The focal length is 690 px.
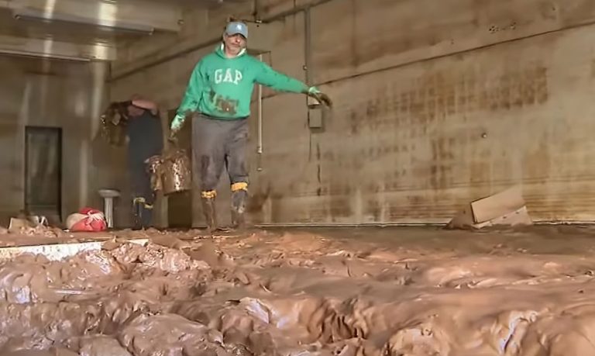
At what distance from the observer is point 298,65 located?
22.6ft

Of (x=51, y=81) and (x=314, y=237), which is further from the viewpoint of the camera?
(x=51, y=81)

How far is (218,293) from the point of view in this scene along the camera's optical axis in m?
2.21

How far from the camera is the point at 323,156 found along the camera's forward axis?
6.56 meters

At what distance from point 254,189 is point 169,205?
193 cm

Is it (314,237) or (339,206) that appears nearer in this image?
(314,237)

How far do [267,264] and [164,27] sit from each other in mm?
6278

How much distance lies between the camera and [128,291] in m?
2.36

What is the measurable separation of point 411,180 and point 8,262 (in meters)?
3.63

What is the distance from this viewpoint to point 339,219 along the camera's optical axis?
20.9 ft

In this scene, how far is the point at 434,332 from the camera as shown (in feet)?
5.15

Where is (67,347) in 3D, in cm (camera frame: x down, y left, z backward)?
(47, 64, -192)

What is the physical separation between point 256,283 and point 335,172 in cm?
410

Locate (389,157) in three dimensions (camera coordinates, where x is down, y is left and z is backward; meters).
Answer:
(-0.18, -0.78, -5.86)

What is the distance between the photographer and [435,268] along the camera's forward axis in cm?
223

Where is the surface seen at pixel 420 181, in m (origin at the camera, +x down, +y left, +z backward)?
(0.03, -1.00, -5.58)

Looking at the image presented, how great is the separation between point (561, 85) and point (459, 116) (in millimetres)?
863

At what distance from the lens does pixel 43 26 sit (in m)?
8.60

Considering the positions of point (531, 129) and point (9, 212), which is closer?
point (531, 129)

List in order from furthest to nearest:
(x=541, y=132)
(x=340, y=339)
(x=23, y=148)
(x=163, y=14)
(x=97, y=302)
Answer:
(x=23, y=148) > (x=163, y=14) > (x=541, y=132) > (x=97, y=302) > (x=340, y=339)

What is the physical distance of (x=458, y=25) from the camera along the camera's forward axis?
525 centimetres

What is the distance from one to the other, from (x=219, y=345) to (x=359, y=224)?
437cm

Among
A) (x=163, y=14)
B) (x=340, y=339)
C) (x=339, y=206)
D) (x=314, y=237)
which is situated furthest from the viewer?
(x=163, y=14)
